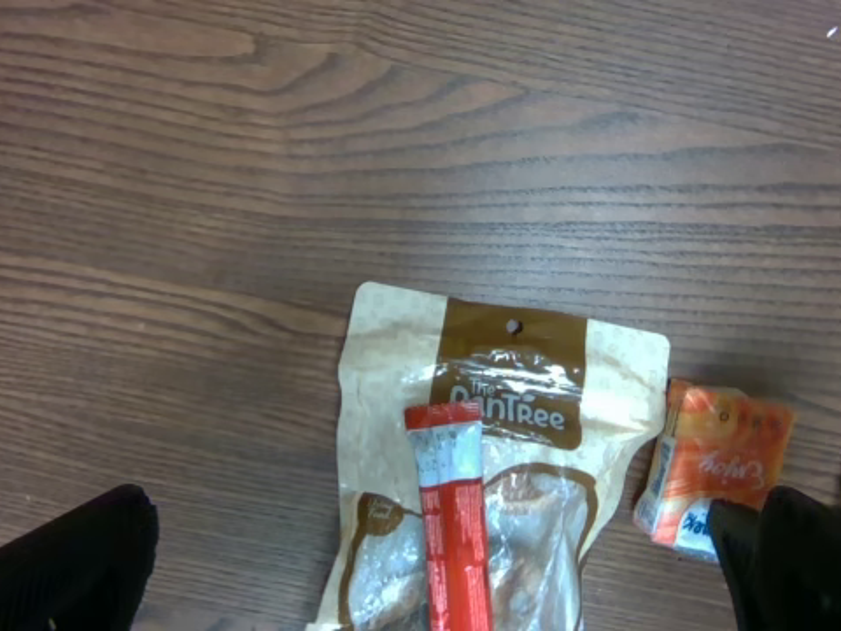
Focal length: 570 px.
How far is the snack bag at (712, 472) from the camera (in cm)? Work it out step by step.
Actual span ≈ 7.8 cm
Opposite edges: (690, 553), (735, 390)
Span in the image = √((735 - 690)² + (553 - 390)²) = 169 px
Distance = focal length · actual span / span in the image = 570 · 7.8 / 169 = 26.3 cm
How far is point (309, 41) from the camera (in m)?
0.266
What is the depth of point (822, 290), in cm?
27.9
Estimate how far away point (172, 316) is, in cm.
27.4
